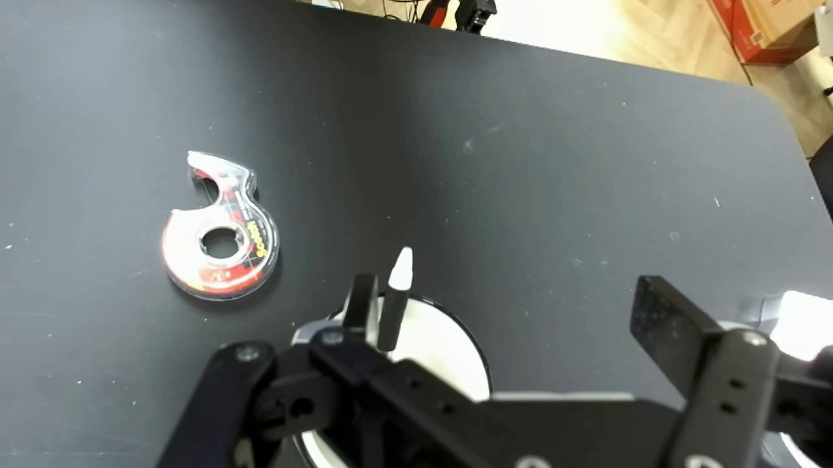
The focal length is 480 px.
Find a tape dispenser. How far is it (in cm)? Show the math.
Location: (215, 278)
Edges: (203, 298), (245, 167)
Size in pixels = √((245 − 203)² + (298 − 167)²) = 138 px
Real size ≈ 8.5 cm
Distance = focal length × real size / size in pixels = 480 × 8.5 / 138 = 29.6 cm
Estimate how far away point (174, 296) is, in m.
0.280
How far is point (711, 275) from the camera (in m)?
0.432
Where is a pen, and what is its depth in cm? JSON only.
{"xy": [394, 304], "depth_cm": 22.0}
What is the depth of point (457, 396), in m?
0.088
